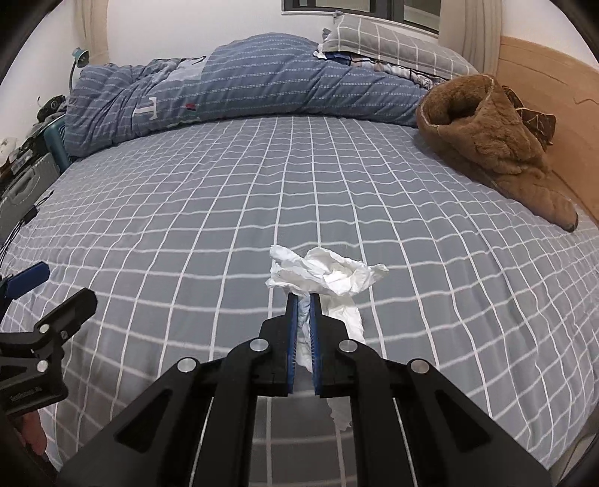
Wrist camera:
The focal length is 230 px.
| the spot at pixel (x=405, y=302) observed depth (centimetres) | 20.2 |
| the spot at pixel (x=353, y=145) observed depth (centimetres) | 49.2 |
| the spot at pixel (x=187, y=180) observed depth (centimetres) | 38.0 |
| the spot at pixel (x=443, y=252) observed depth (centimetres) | 24.4 |
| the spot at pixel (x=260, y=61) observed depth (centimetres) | 54.0 |
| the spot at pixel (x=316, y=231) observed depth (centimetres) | 26.8 |
